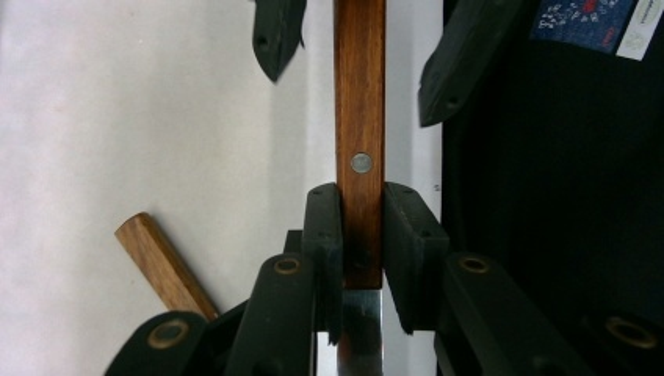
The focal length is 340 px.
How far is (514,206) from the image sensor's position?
0.18m

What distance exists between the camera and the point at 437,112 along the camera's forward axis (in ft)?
0.31

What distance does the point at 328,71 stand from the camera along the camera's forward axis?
163mm

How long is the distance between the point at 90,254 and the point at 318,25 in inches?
6.09

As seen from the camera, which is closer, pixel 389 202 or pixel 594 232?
pixel 389 202

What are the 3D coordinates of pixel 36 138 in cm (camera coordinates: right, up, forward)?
(-14.3, 2.4, 16.4)

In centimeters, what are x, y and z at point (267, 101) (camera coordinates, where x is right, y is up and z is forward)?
(-3.0, 4.1, 16.2)

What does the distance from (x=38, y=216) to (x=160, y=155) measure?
6.6 cm

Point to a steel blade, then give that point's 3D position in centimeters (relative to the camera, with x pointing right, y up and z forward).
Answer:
[360,336], at (0.8, -4.0, 9.1)

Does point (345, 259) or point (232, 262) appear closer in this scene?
point (345, 259)

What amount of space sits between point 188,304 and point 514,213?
167 mm

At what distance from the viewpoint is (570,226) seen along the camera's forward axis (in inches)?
6.67

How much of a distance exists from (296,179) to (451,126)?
0.266 ft

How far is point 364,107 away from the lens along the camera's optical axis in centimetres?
8.7

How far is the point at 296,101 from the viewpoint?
162 mm

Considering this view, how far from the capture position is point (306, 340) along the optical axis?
0.164 feet

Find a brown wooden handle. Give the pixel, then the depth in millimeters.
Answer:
(360,118), 87 millimeters

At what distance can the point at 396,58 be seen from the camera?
0.16 m
